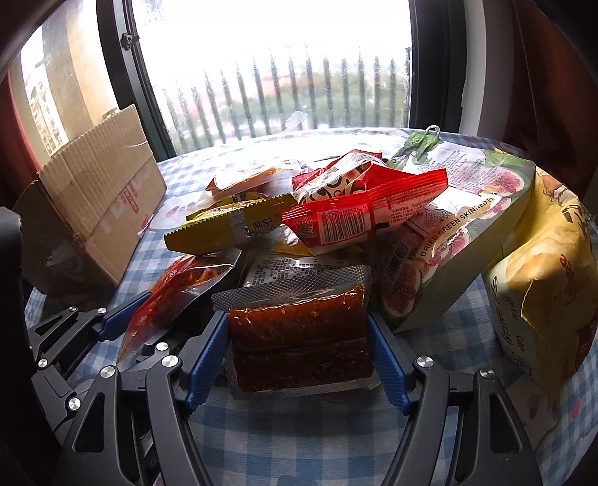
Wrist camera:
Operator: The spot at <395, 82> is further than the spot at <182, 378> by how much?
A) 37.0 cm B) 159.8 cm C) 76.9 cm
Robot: A
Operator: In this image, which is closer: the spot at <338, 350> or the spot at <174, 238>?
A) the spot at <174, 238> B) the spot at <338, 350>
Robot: B
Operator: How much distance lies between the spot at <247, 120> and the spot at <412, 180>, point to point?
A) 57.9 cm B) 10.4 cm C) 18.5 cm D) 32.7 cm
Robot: A
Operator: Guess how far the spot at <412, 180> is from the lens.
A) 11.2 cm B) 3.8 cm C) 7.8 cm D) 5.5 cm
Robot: A
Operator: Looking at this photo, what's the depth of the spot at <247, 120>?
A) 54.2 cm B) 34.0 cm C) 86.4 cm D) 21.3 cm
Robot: A
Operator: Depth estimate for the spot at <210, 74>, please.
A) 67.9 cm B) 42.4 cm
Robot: B
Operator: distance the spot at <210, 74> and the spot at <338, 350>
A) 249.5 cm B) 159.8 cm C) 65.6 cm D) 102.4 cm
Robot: C
